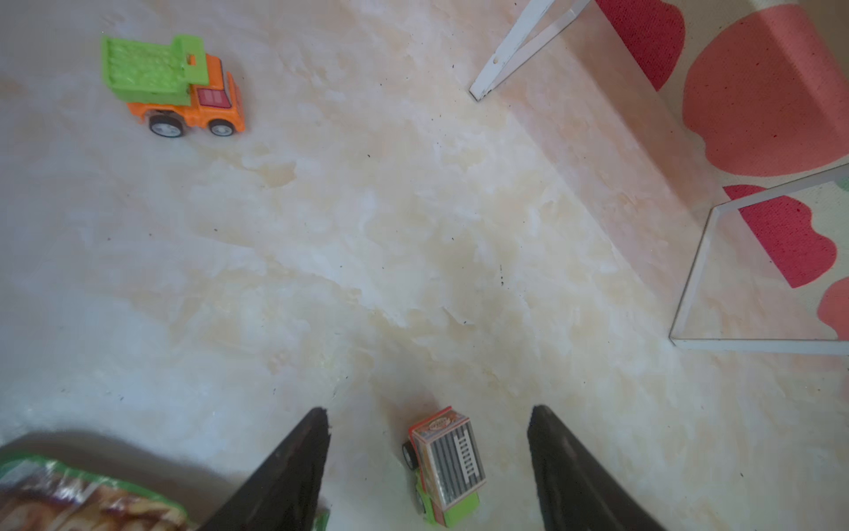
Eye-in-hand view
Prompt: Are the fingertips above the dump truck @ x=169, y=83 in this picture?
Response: no

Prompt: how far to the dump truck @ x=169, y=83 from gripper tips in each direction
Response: left 11.5 centimeters, up 9.1 centimeters, forward 9.1 centimeters

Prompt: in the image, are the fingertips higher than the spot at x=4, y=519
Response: yes

